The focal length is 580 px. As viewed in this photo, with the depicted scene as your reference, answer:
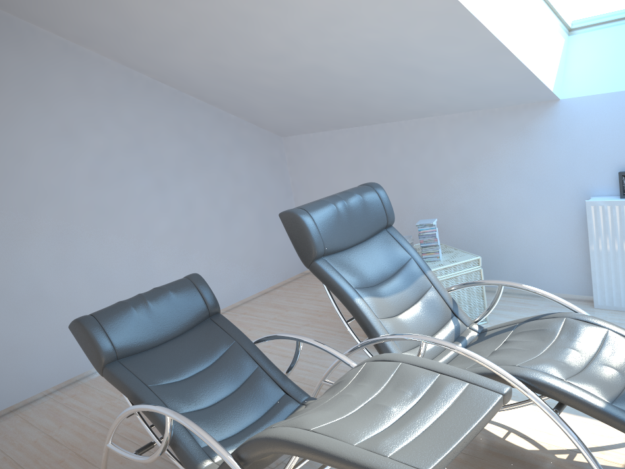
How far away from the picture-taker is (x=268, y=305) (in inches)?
220

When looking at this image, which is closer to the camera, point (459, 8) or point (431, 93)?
point (459, 8)

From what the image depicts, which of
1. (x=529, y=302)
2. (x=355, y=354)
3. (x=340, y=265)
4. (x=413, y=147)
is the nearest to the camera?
(x=340, y=265)

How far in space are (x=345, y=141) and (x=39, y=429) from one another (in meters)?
3.44

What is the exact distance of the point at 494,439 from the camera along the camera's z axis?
2902mm

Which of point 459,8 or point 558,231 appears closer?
point 459,8

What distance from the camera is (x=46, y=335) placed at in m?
4.44

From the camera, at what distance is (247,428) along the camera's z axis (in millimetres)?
2734

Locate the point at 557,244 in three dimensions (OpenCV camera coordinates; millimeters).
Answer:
(1846, 77, 4376)

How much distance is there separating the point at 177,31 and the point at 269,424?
272cm

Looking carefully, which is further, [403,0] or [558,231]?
[558,231]

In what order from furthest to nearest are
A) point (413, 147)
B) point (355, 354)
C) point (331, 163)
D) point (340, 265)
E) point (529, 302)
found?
point (331, 163)
point (413, 147)
point (529, 302)
point (355, 354)
point (340, 265)

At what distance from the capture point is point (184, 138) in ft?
17.3

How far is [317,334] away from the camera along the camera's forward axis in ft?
15.2

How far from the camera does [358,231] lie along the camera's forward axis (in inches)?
130

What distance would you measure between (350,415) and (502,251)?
3.05 m

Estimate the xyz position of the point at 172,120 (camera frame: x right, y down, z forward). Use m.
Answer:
(-1.24, -1.01, 5.16)

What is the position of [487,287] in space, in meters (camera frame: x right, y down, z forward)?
(1.47, 0.45, 4.90)

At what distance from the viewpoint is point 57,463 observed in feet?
11.3

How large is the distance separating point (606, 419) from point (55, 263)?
3854 mm

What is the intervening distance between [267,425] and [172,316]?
79cm

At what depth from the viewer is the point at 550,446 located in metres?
2.77

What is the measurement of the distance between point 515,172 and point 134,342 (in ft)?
9.99
